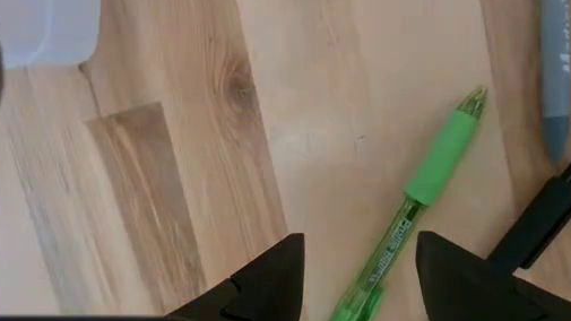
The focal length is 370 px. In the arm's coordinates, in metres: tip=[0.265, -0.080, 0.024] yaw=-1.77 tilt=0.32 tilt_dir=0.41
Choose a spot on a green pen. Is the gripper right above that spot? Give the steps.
Green pen: at (399, 234)
Spot straight below the gripper: (372, 226)
Gap right in the image ≈ 0.011 m
Gap up in the image ≈ -0.002 m
Image right, in the arm's axes = (cos(yaw), sin(yaw)) = (cos(-1.77), sin(-1.77)) = (-0.198, -0.980)
Image up, in the arm's axes = (-sin(yaw), cos(yaw)) = (0.980, -0.198)
Move = gap right × image right + gap up × image up = 0.011 × (-0.198, -0.980) + (-0.002) × (0.980, -0.198) = (-0.004, -0.010) m
Goal = tip + move = (0.265, -0.080) + (-0.004, -0.010) = (0.261, -0.090) m
Distance to move = √((-0.004)² + (-0.010)²) = 0.011 m
Lined up (within 0.02 m)? 0.011 < 0.02, so yes
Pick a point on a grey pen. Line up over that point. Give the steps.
Grey pen: at (557, 71)
Spot straight below the gripper: (372, 226)
Gap right in the image ≈ 0.062 m
Gap up in the image ≈ 0.055 m
Image right, in the arm's axes = (cos(yaw), sin(yaw)) = (cos(-1.77), sin(-1.77)) = (-0.198, -0.980)
Image up, in the arm's axes = (-sin(yaw), cos(yaw)) = (0.980, -0.198)
Move = gap right × image right + gap up × image up = 0.062 × (-0.198, -0.980) + 0.055 × (0.980, -0.198) = (0.042, -0.072) m
Goal = tip + move = (0.265, -0.080) + (0.042, -0.072) = (0.307, -0.152) m
Distance to move = √(0.042² + (-0.072)²) = 0.083 m
Lined up to begin with (within 0.02 m)? 0.083 ≥ 0.02, so no
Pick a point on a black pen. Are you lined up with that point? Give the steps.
Black pen: at (533, 225)
Spot straight below the gripper: (372, 226)
Gap right in the image ≈ 0.056 m
Gap up in the image ≈ 0.003 m
Image right, in the arm's axes = (cos(yaw), sin(yaw)) = (cos(-1.77), sin(-1.77)) = (-0.198, -0.980)
Image up, in the arm's axes = (-sin(yaw), cos(yaw)) = (0.980, -0.198)
Move = gap right × image right + gap up × image up = 0.056 × (-0.198, -0.980) + 0.003 × (0.980, -0.198) = (-0.008, -0.055) m
Goal = tip + move = (0.265, -0.080) + (-0.008, -0.055) = (0.257, -0.135) m
Distance to move = √((-0.008)² + (-0.055)²) = 0.056 m
Lined up (within 0.02 m)? 0.056 ≥ 0.02, so no
